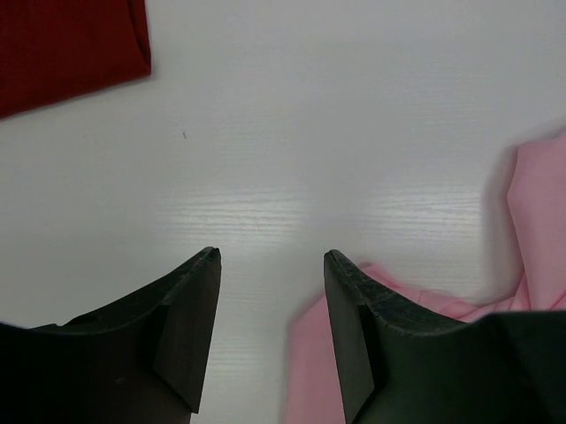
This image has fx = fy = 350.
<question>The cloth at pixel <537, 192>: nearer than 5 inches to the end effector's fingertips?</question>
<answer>no</answer>
